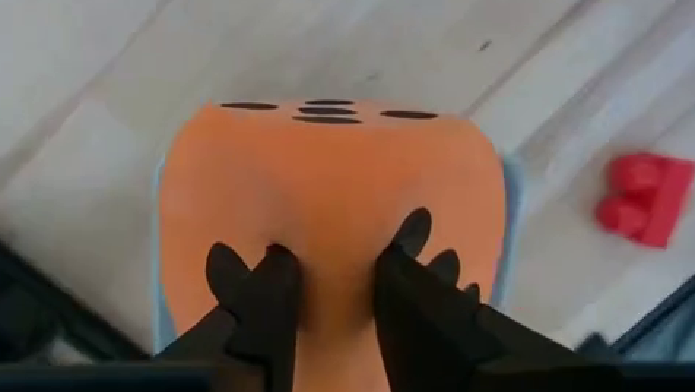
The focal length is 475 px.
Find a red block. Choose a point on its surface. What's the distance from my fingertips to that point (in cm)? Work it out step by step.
Where the fingertips would meet: at (329, 260), depth ≈ 11.0 cm
Red block: at (641, 196), depth ≈ 32.8 cm
Ahead = object depth - fingertip depth = 32.8 - 11.0 = 21.8 cm
Right of the fingertips ≈ 24.0 cm
Down from the fingertips ≈ -0.5 cm
Straight-line distance = √(ahead² + right² + down²) = √(21.8² + 24.0² + (-0.5)²) = 32.4 cm
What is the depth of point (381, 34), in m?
0.304
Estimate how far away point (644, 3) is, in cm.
31.0
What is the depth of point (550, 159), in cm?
33.6
